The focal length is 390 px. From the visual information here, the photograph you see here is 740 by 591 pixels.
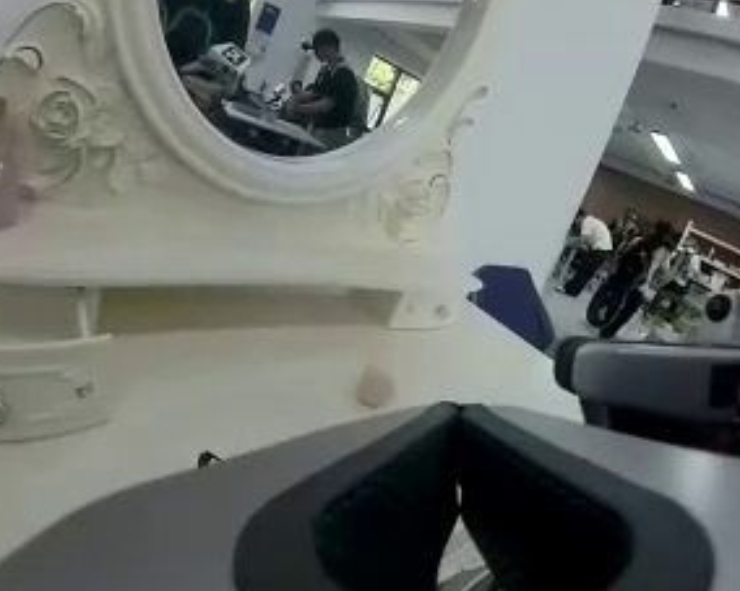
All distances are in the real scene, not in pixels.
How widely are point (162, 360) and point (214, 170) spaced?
0.21m

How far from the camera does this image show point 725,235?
345.9 cm

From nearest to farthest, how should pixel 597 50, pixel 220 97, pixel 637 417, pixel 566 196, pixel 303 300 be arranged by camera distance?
pixel 637 417 < pixel 220 97 < pixel 303 300 < pixel 597 50 < pixel 566 196

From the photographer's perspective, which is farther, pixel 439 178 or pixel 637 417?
pixel 439 178

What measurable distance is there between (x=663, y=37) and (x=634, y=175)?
2329mm

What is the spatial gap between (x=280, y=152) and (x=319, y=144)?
0.205 ft

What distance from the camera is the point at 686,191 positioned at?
3737mm

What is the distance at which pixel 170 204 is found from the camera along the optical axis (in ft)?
1.44

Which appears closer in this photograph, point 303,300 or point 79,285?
point 79,285

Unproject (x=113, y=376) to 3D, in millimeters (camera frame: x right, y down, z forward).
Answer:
(-236, 80, 348)

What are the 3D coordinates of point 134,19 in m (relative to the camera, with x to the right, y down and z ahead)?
(-0.236, -0.246, 0.298)

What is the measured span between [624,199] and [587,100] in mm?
4185

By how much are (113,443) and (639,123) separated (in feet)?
15.81

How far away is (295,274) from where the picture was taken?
0.46m

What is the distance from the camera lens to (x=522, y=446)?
0.09m

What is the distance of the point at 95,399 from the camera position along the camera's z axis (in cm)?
28.5

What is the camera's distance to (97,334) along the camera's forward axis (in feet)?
1.25

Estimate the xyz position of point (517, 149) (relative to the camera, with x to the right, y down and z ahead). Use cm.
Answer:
(30.7, -30.4, 74.7)

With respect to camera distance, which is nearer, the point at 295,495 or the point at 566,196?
the point at 295,495

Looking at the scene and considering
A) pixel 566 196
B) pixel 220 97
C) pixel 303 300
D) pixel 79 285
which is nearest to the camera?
pixel 79 285

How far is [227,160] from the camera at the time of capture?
17.09 inches

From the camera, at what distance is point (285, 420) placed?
0.39m

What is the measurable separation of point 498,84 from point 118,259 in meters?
0.63
